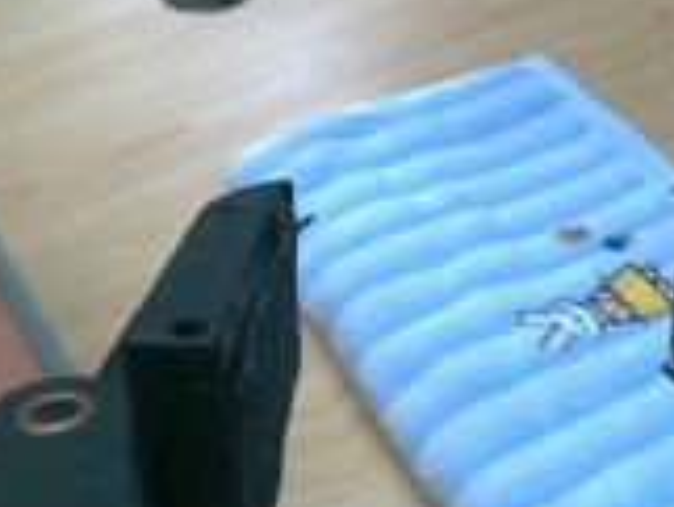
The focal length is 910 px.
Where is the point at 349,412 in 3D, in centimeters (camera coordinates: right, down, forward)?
(0.5, 5.0, 29.1)

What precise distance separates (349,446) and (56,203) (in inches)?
6.33

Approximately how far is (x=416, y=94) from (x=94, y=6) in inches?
7.72

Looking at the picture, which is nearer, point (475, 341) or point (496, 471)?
point (496, 471)

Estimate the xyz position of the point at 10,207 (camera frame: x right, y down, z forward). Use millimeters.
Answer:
(-127, -19, 364)

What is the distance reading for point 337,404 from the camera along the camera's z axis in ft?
0.964

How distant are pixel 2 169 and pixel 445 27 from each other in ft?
0.721

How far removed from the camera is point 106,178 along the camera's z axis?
375 millimetres

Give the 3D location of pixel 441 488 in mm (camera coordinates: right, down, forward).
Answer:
(30, 65, 257)

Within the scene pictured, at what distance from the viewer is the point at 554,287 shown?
1.014 ft

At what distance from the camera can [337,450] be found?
0.281 m

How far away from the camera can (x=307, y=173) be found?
1.117 feet

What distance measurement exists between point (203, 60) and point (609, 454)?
0.890 feet

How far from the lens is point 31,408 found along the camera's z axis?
0.226 ft

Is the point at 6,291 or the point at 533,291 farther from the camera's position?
the point at 533,291

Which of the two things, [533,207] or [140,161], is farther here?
[140,161]

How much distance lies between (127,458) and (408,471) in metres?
0.222

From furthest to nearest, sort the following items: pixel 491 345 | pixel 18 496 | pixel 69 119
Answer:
1. pixel 69 119
2. pixel 491 345
3. pixel 18 496

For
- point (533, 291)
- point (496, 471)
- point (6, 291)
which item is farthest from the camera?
point (533, 291)

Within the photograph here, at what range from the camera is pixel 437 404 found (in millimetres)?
269

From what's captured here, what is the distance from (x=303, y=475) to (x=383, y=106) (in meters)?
0.158

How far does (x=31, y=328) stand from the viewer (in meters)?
0.203

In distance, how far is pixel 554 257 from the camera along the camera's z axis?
319 mm
